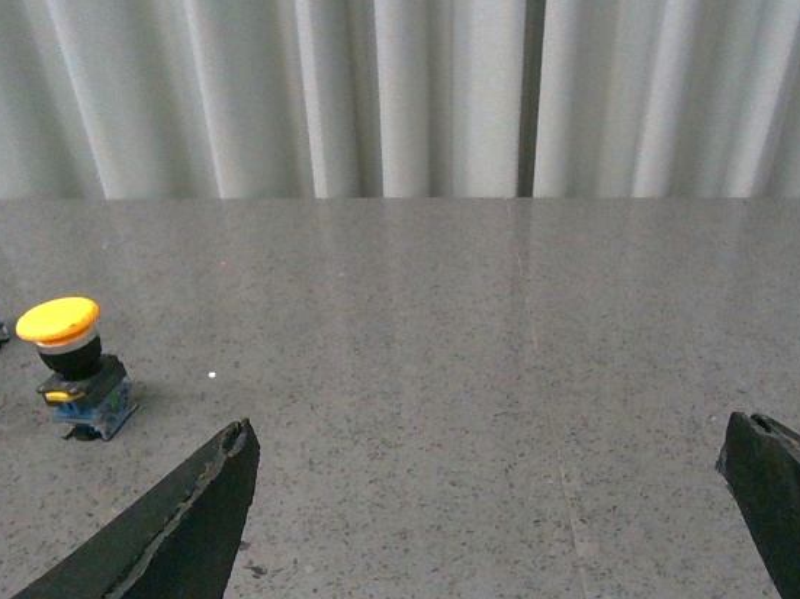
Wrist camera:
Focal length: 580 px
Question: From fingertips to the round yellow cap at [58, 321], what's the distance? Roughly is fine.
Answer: Approximately 0.28m

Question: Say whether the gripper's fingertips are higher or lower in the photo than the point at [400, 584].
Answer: Higher

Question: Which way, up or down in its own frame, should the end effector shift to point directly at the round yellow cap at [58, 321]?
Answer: Down

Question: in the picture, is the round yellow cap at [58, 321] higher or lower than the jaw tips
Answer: Higher

